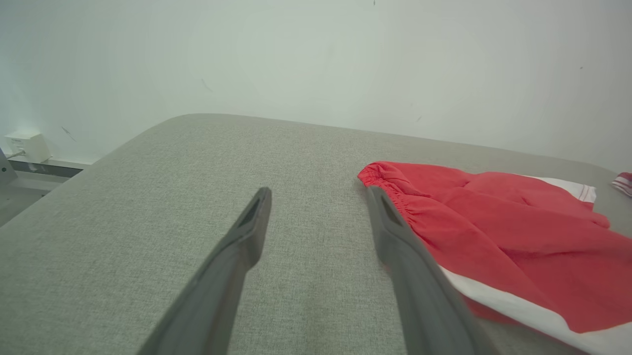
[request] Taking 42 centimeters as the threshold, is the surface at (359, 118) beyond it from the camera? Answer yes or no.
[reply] yes
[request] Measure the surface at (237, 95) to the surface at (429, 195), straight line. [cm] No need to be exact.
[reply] Approximately 57 centimeters.
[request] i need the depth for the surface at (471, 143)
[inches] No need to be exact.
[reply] Estimated at 27 inches.
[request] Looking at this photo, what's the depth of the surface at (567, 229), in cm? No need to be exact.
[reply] Looks like 22 centimeters.
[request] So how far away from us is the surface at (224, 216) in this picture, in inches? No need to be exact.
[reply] Depth: 10 inches.
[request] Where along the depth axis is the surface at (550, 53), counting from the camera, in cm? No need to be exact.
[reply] That's 56 centimeters.
